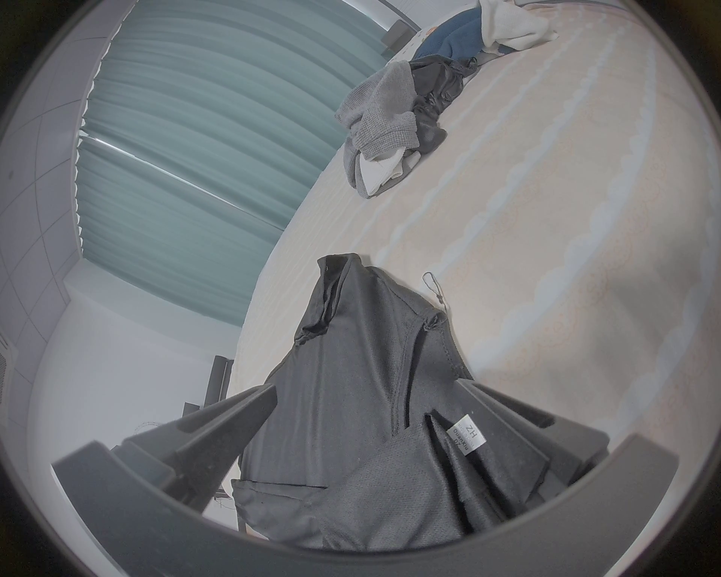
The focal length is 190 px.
[INFO] depth diff pixel (216, 343) - pixel (291, 168): 734 mm
[INFO] measured depth of pixel (486, 341): 107 mm
[INFO] point-to-point distance pixel (513, 276)–pixel (216, 343): 2716 mm
[INFO] real distance pixel (233, 144) to pixel (291, 168): 469 mm
[INFO] pixel (513, 276) vs pixel (430, 278) farther: Pixel (430, 278)
